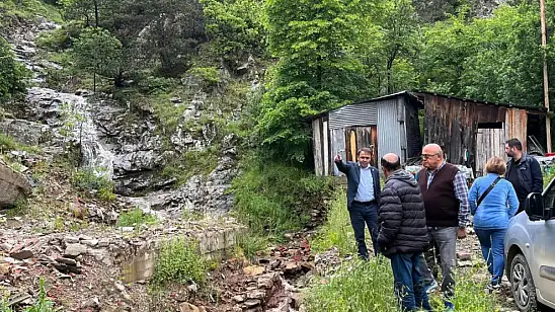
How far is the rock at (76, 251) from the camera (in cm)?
759.0
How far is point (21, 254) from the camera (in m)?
6.949
